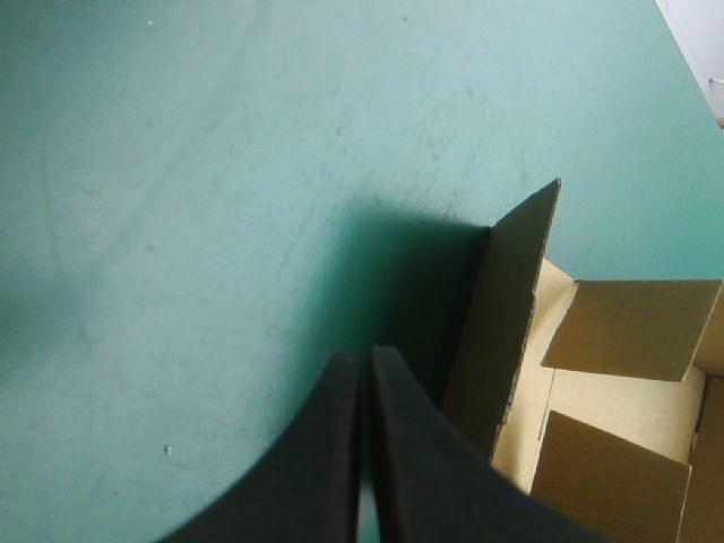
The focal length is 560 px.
camera to the spot at <304, 106> distance pls
Use centimeters. Digits only.
28.2
camera to the spot at <535, 79> distance pls
Use centimeters. Digits only.
40.0
camera to the spot at <69, 113> distance pls
Use centimeters. Digits only.
21.6
